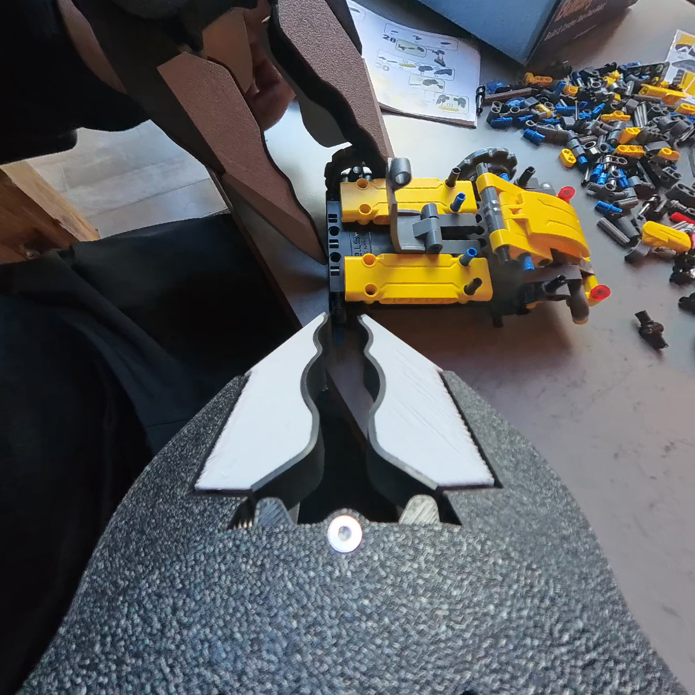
The small blue-and-black pin at (339, 323): less than 30 centimeters from camera?
(a) No
(b) Yes

(b) Yes

Give the depth of the surface at (299, 50) relative to the camera.
(a) 40 centimeters
(b) 13 centimeters
(c) 23 centimeters

(b) 13 centimeters

What's the camera's distance to the surface at (168, 519)?
(a) 8 centimeters
(b) 12 centimeters
(c) 4 centimeters
(d) 6 centimeters

(d) 6 centimeters

Say how far the small blue-and-black pin at (339, 323) is from the surface at (17, 614).
(a) 20 centimeters
(b) 30 centimeters

(a) 20 centimeters

